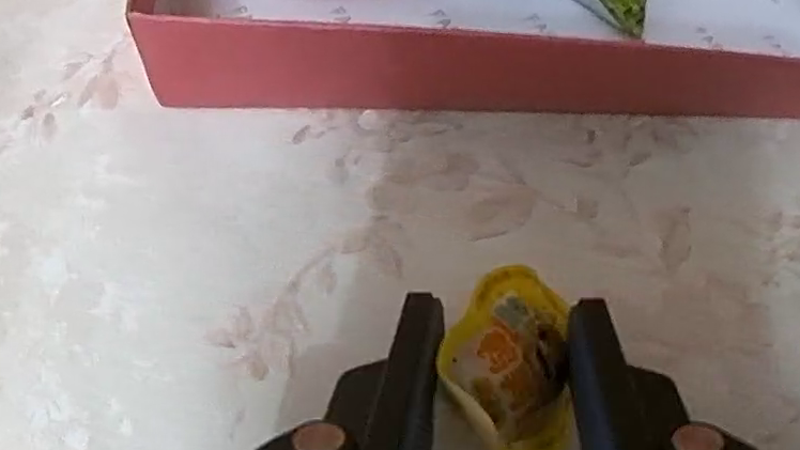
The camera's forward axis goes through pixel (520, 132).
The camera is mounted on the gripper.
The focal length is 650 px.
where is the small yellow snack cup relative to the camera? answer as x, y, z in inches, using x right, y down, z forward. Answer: [0.1, 1.5, 4.1]
